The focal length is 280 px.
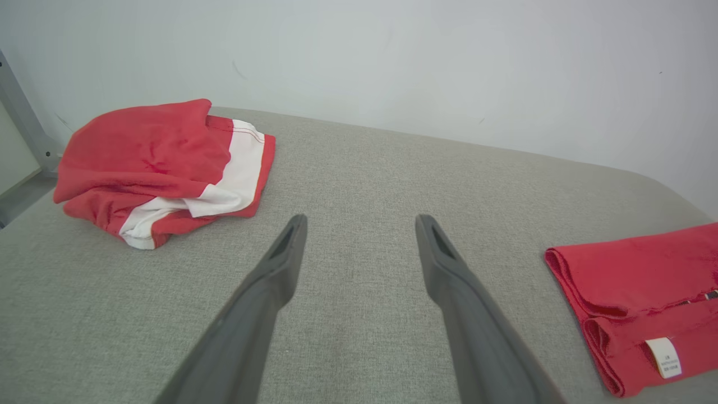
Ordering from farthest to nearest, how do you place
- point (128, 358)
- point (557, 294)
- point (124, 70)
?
point (124, 70) > point (557, 294) > point (128, 358)

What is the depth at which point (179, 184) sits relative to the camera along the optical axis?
0.213m

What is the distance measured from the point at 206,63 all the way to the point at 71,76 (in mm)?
310

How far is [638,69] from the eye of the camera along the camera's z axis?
570 mm

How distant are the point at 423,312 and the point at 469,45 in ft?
1.784

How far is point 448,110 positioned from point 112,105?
0.767m

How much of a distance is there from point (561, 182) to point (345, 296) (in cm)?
39.4

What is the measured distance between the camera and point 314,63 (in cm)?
56.2

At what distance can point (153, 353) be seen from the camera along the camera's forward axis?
0.168 metres

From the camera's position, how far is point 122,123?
0.754 ft

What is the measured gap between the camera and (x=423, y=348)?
196 millimetres

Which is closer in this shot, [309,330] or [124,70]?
[309,330]

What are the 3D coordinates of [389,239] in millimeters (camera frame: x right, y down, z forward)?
(31, 45, 258)

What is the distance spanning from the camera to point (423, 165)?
37.4 centimetres

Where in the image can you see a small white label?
[664,358]

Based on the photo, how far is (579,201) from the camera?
37.2 centimetres

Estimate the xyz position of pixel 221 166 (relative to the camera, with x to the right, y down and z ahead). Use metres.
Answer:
(-0.136, -0.026, 0.272)

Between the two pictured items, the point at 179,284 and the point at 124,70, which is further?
the point at 124,70
